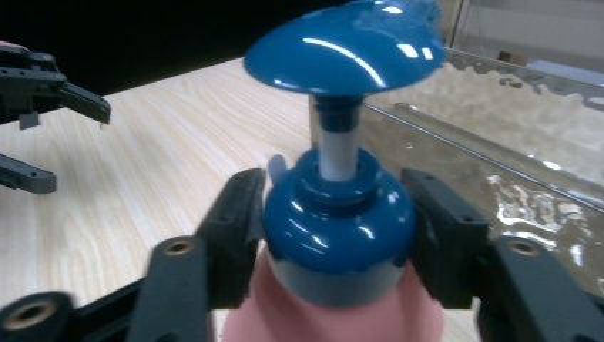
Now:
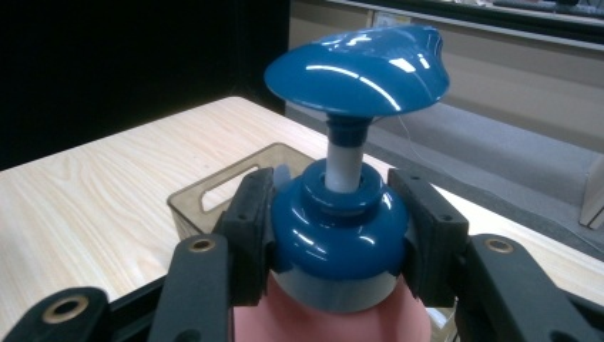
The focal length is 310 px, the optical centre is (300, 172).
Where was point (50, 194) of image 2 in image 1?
[175, 104]
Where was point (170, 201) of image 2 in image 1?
hidden
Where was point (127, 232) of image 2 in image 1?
[250, 133]
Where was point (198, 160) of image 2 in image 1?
hidden
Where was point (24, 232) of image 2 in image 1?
[159, 130]
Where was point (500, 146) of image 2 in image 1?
out of view
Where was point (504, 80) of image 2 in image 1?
out of view
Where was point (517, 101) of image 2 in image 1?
out of view
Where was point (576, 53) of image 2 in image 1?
out of view
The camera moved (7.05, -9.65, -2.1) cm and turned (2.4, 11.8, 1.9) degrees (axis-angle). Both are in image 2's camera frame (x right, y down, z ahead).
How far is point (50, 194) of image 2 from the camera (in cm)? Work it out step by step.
Match in image 1: (175, 104)
Lens distortion: small
Without the rotation = (175, 104) rotated by (-2.4, -11.8, -1.9) degrees = (92, 116)
Shift in y = 116 - 194 = -78 px
Pixels from centre = 116 - 172 = -56 px
Depth = (focal length * move down - pixels from centre * move ahead) / shift = (310 * (-9.65) - (-56) * (-2.1)) / (-78) = (-2991.5 - 117.6) / (-78) = -3109.1 / (-78) = 39.9 cm
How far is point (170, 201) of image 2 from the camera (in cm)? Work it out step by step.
Match in image 1: hidden, so can't triangulate
Estimated depth ≈ 28.8 cm
